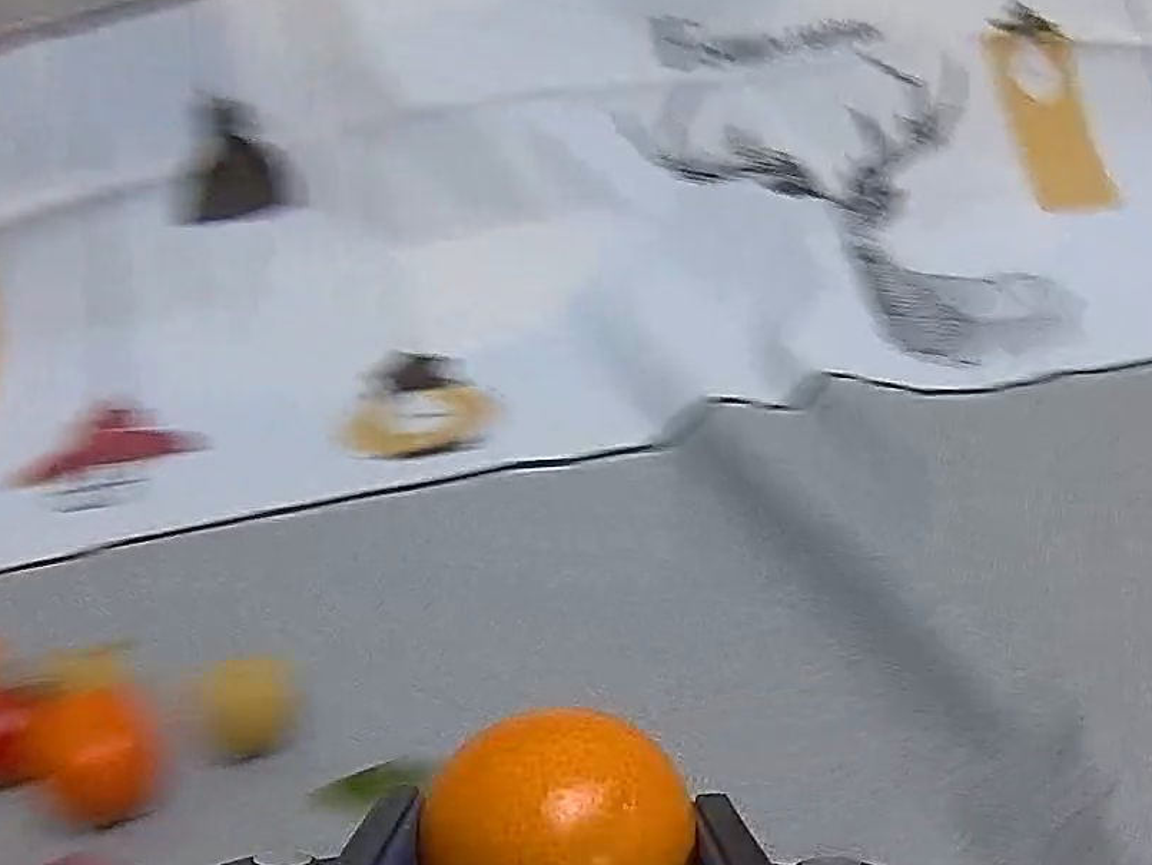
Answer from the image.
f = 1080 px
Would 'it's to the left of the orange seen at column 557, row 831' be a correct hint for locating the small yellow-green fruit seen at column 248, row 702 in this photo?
yes
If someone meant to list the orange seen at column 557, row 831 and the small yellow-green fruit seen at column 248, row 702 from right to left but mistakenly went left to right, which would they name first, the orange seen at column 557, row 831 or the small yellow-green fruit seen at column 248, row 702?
the small yellow-green fruit
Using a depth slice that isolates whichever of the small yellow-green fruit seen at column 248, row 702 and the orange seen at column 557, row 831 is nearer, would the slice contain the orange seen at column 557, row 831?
yes
